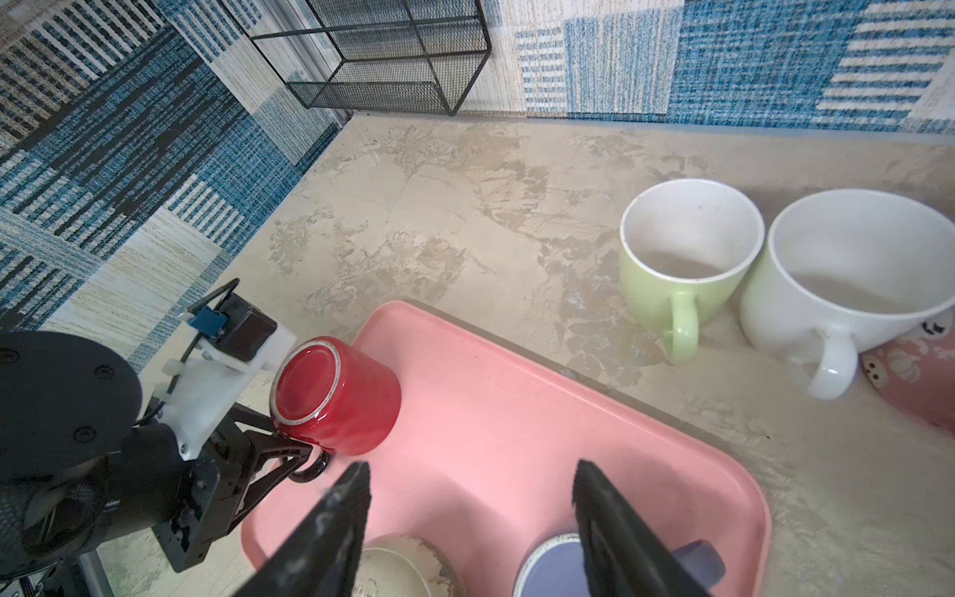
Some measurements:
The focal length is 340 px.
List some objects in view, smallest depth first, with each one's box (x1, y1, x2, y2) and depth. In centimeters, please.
1. light green mug: [619, 179, 765, 363]; 28.0 cm
2. pink tray: [241, 302, 770, 597]; 29.4 cm

